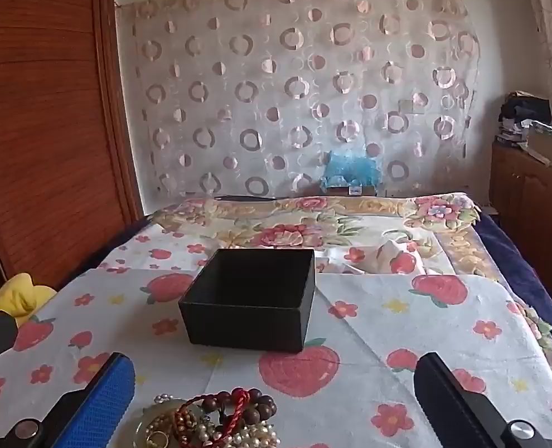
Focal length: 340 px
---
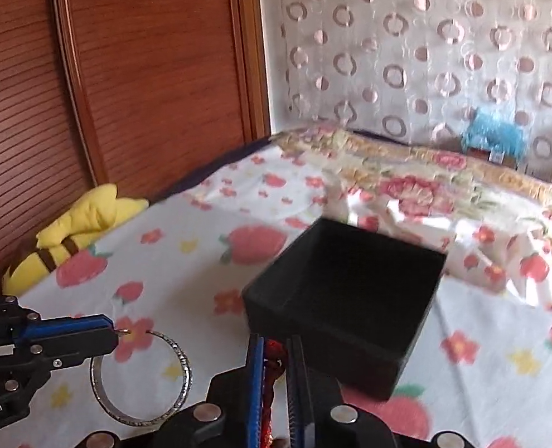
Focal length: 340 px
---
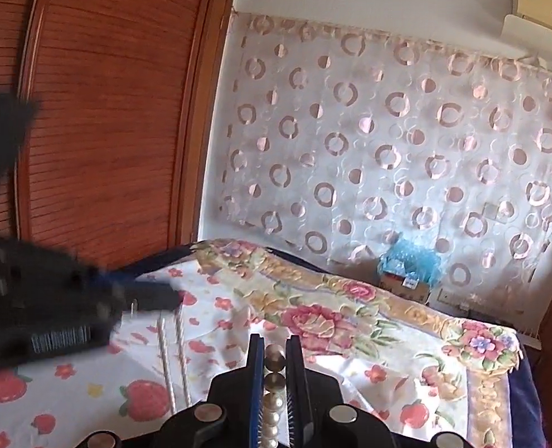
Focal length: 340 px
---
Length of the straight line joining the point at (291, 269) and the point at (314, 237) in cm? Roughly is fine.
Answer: 76 cm
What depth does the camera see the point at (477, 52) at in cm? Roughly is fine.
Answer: 157 cm
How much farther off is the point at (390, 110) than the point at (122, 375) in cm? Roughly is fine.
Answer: 144 cm
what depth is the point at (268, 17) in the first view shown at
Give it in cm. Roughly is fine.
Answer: 189 cm
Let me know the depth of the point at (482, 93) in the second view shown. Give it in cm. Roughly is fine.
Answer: 160 cm
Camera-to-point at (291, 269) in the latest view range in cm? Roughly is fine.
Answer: 151 cm
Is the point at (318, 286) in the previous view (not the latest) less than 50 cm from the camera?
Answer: Yep
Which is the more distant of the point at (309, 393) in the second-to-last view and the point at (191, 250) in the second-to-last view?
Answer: The point at (191, 250) in the second-to-last view
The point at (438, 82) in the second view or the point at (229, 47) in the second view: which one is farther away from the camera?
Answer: The point at (438, 82) in the second view
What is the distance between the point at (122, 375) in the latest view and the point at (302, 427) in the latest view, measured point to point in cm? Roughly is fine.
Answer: 47 cm
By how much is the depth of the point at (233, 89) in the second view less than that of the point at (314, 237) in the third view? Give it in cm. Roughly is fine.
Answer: 96 cm
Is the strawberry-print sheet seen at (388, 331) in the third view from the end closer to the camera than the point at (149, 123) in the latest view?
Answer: Yep
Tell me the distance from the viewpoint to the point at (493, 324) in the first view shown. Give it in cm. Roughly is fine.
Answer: 33 cm
